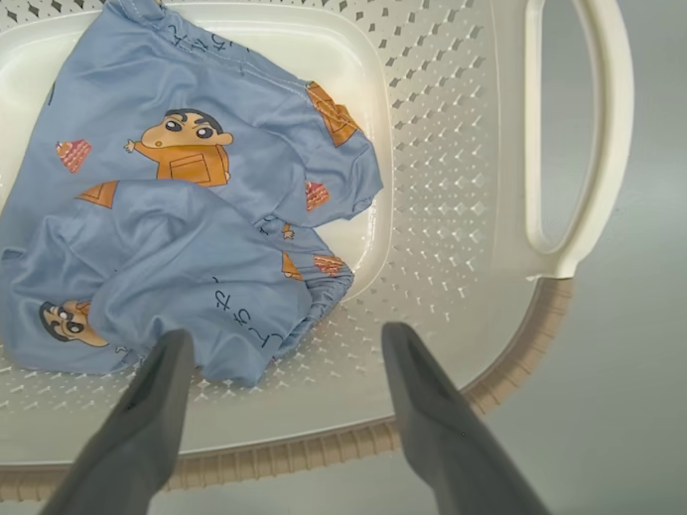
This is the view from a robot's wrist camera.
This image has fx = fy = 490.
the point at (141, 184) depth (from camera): 25.1 cm
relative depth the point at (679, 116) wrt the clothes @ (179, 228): 15.6 cm
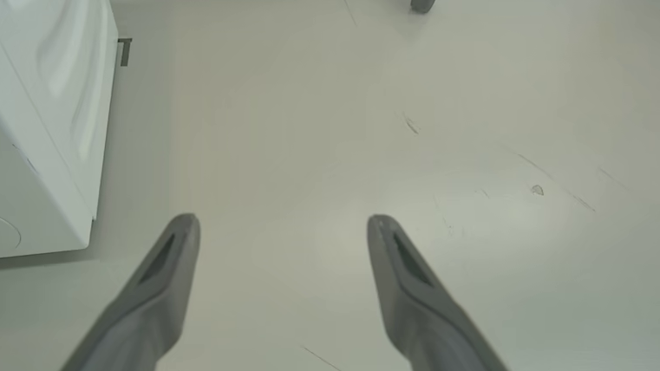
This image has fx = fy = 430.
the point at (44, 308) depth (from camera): 43.3 cm
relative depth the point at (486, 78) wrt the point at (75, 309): 40.1 cm
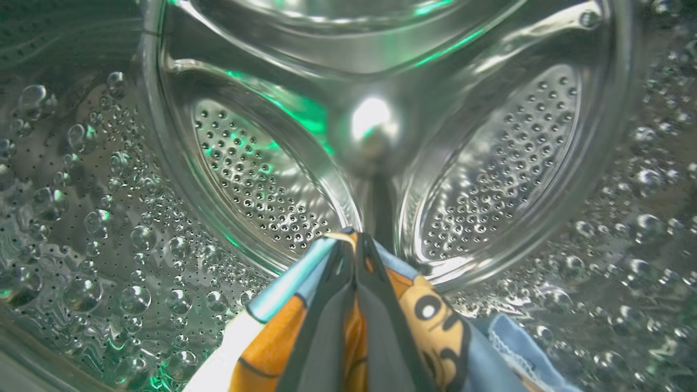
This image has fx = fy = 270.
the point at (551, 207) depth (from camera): 28.2 cm
